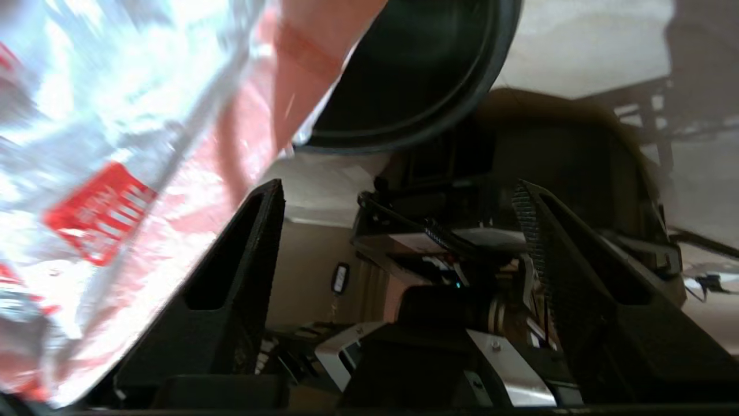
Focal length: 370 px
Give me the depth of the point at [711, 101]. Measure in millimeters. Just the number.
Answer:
545
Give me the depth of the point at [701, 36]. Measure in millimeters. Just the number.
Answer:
452
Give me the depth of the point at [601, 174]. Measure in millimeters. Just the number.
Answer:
540
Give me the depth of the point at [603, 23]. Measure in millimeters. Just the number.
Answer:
457
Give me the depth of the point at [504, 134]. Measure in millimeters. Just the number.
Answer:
616
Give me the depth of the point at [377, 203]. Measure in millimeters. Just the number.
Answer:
574
